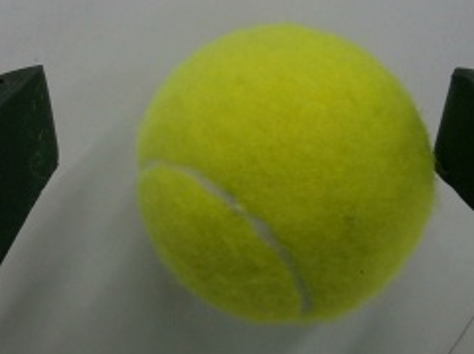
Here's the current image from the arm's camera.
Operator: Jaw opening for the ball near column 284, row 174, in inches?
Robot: Approx. 2.2 in
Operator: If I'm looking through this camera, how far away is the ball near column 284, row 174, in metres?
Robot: Approx. 0.070 m
